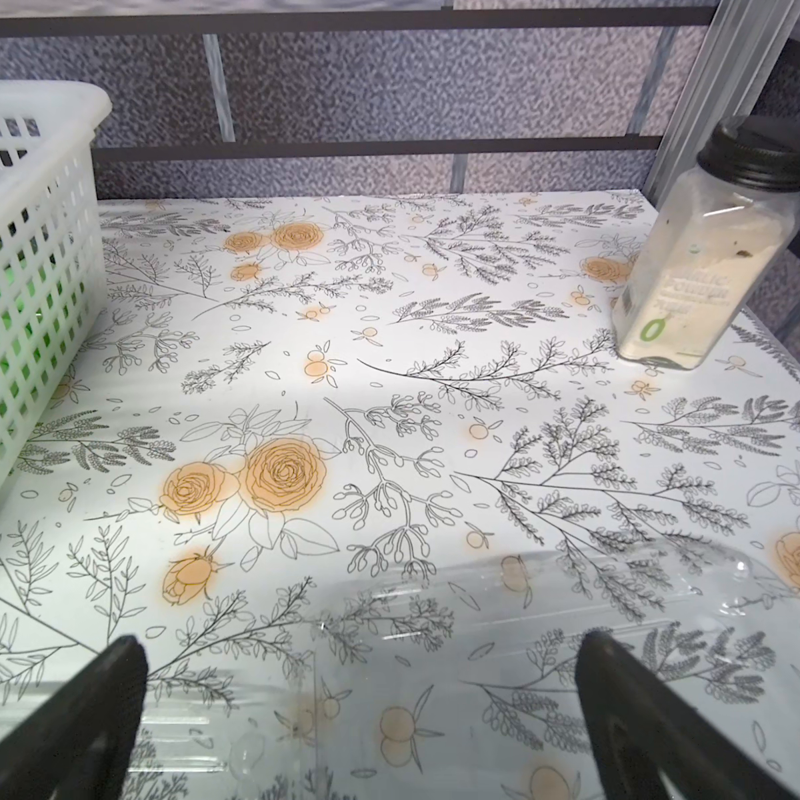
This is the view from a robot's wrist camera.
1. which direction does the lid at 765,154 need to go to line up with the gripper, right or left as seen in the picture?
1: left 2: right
1
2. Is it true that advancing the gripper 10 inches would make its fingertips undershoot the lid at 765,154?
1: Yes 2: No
2
